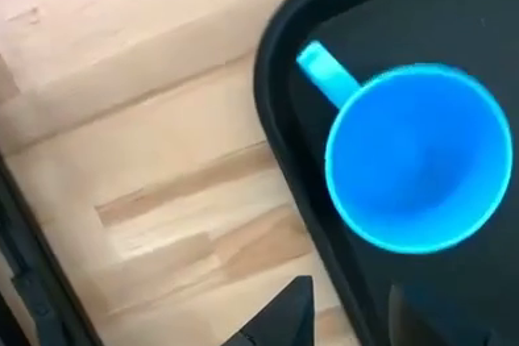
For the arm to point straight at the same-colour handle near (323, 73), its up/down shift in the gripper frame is 5.2 centimeters up.
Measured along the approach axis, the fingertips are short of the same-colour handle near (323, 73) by 11.5 centimeters.
